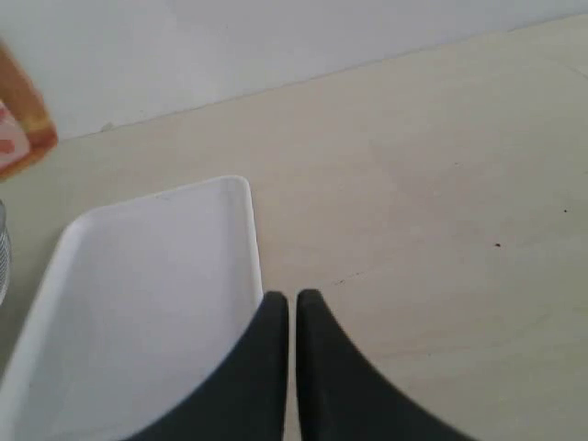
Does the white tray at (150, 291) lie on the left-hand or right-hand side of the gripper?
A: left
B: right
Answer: A
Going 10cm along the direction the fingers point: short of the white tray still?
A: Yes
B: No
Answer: A
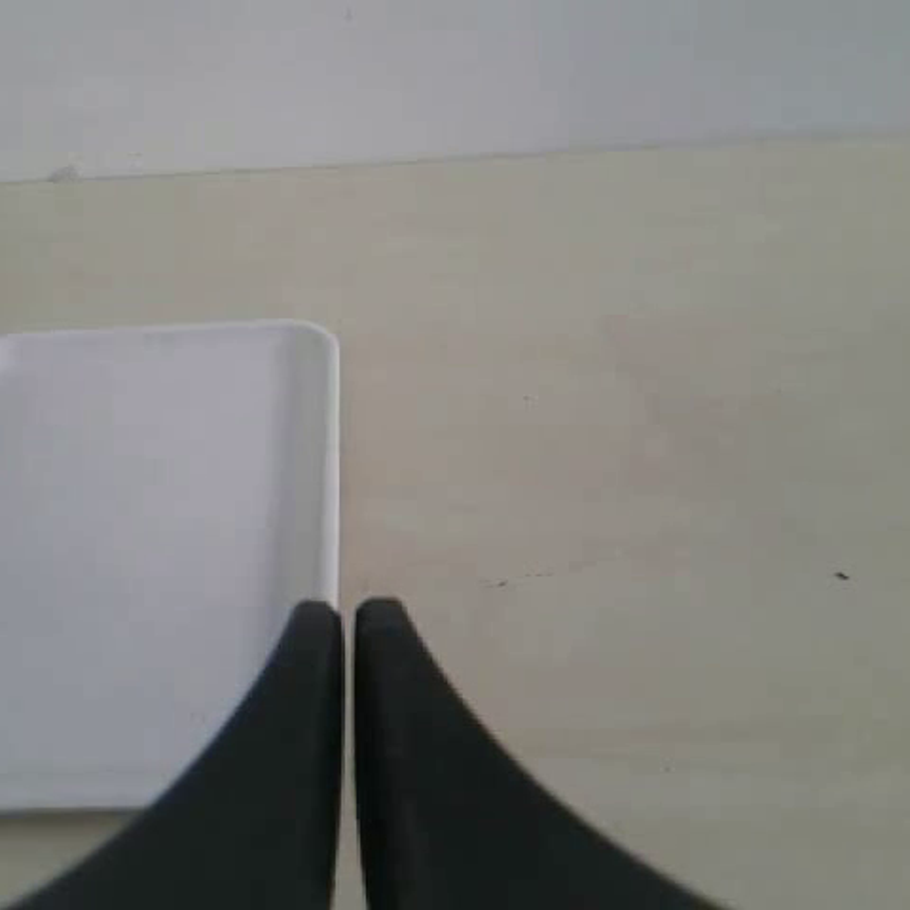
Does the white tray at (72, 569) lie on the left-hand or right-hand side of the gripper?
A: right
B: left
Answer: B
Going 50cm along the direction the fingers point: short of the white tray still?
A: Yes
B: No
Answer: B
